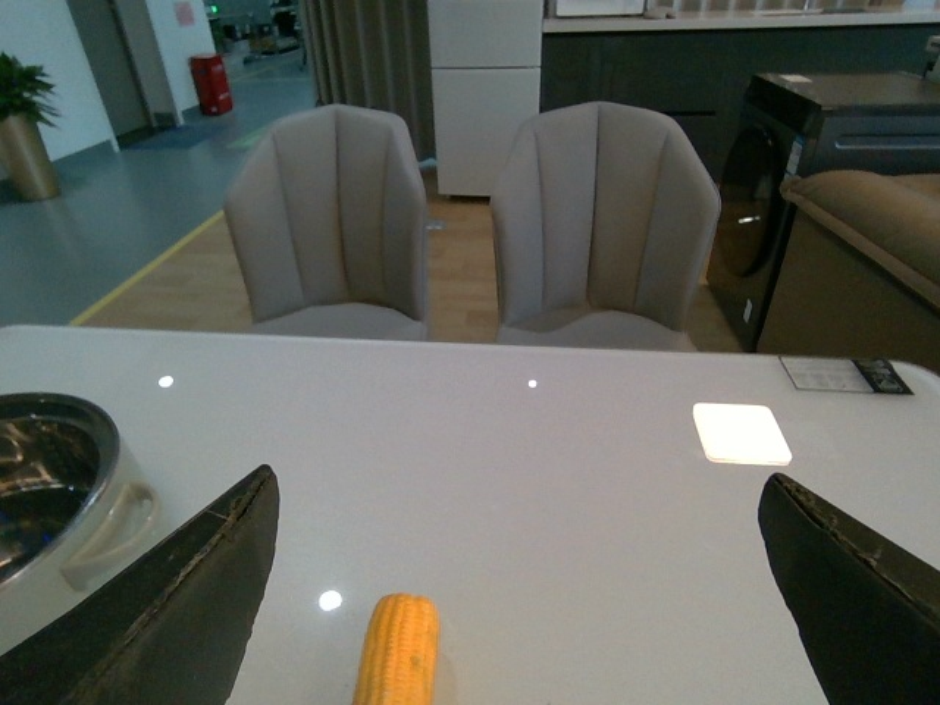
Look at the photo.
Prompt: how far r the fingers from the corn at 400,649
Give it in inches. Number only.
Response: 13.0

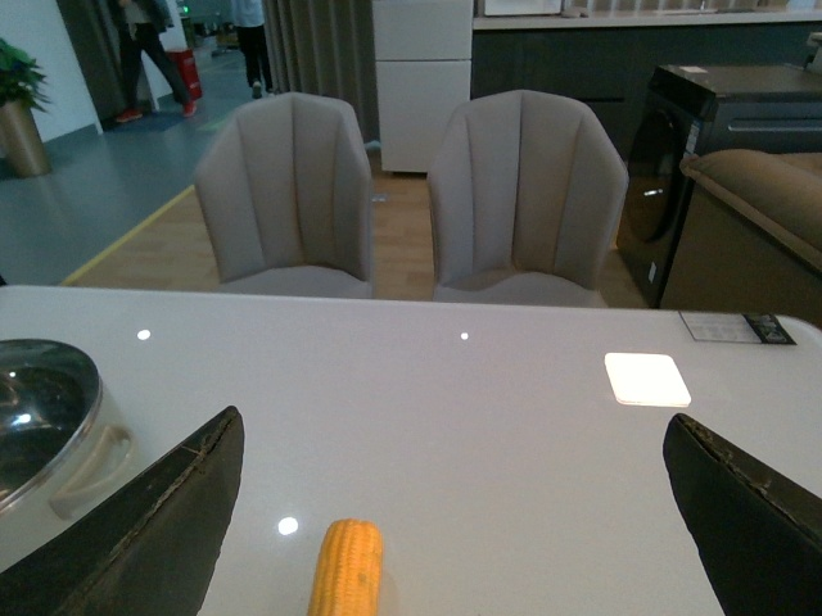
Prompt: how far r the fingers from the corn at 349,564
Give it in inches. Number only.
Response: 13.0

